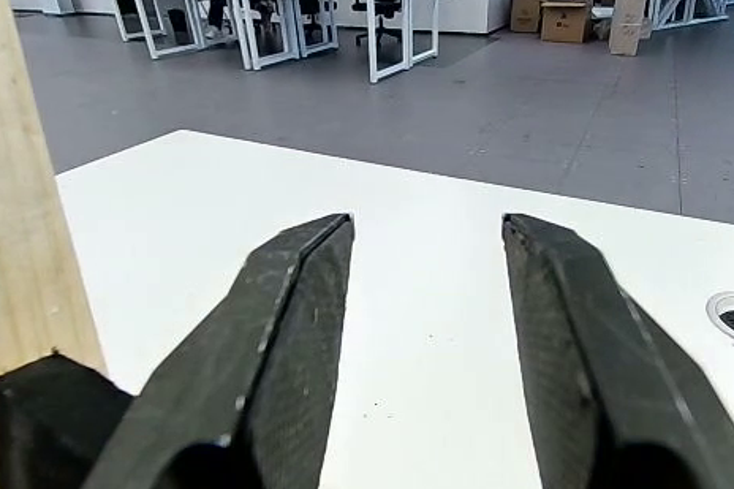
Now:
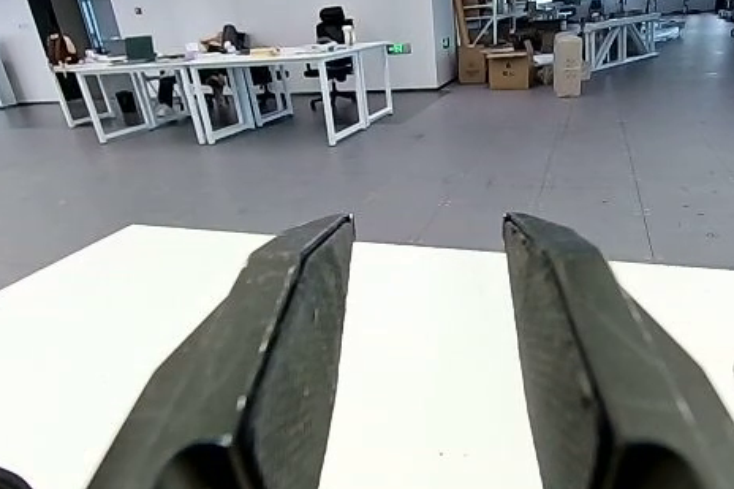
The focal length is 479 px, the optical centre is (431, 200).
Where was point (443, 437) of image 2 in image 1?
[428, 325]
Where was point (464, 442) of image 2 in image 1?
[445, 330]
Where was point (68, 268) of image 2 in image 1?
[118, 157]
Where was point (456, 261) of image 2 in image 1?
[467, 188]
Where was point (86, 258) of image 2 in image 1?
[133, 151]
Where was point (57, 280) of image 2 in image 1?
[107, 167]
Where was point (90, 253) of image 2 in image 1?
[138, 148]
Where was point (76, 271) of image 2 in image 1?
[124, 161]
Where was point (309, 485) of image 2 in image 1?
on the gripper
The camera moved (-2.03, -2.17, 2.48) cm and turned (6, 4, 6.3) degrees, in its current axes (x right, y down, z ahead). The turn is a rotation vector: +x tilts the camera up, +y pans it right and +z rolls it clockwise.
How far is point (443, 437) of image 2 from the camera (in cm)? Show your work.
In image 1: (428, 325)
Lens distortion: small
With the camera's turn undone = (428, 325) rotated by (-6, -4, -6.3) degrees = (411, 382)
Parallax in y = 382 − 437 = -55 px
Pixels from centre = 382 − 200 = 182 px
Depth = (focal length × move down − pixels from centre × move ahead) ÷ parallax = (479 × (-2.17) − 182 × 2.48) ÷ (-55) = (-1039.43 − 451.36) ÷ (-55) = -1490.79 ÷ (-55) = 27.1 cm
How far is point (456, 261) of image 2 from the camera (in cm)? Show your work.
In image 1: (467, 188)
Lens distortion: small
With the camera's turn undone = (467, 188) rotated by (-6, -4, -6.3) degrees = (435, 236)
Parallax in y = 236 − 261 = -25 px
Pixels from centre = 236 − 200 = 36 px
Depth = (focal length × move down − pixels from centre × move ahead) ÷ parallax = (479 × (-2.17) − 36 × 2.48) ÷ (-25) = (-1039.43 − 89.28) ÷ (-25) = -1128.71 ÷ (-25) = 45.1 cm
